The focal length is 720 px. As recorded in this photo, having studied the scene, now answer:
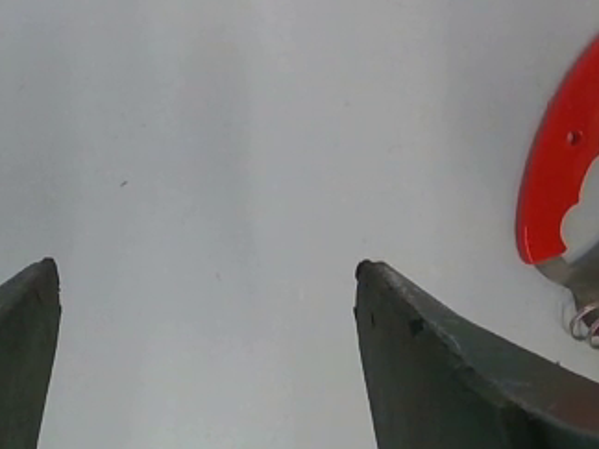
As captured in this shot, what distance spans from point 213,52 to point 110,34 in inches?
1.72

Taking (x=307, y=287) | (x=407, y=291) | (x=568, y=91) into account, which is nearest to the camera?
(x=407, y=291)

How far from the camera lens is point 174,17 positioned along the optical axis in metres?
0.295

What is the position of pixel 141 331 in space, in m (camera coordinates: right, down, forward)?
(-0.066, 0.045, 0.299)

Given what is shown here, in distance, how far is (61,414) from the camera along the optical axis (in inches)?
11.53

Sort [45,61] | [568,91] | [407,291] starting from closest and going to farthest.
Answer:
[407,291], [45,61], [568,91]

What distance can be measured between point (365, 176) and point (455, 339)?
0.703 feet

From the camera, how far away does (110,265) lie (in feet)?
0.966

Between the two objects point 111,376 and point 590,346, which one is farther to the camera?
point 590,346

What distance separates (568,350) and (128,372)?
198 millimetres

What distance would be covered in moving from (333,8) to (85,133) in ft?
0.390

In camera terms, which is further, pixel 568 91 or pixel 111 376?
pixel 568 91

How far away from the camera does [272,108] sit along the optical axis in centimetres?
30.7

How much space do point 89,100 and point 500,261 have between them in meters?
0.193

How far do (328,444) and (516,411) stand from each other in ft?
0.823

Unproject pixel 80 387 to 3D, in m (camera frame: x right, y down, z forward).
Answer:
(-0.091, 0.068, 0.294)

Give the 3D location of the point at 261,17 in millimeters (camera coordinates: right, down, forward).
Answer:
(-16, -88, 304)

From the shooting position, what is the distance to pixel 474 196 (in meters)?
0.331

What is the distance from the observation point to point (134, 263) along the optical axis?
297mm

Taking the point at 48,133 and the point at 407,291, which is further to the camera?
the point at 48,133

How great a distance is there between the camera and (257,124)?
0.306 m

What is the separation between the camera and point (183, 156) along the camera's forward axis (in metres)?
0.299

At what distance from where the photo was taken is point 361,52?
1.035ft
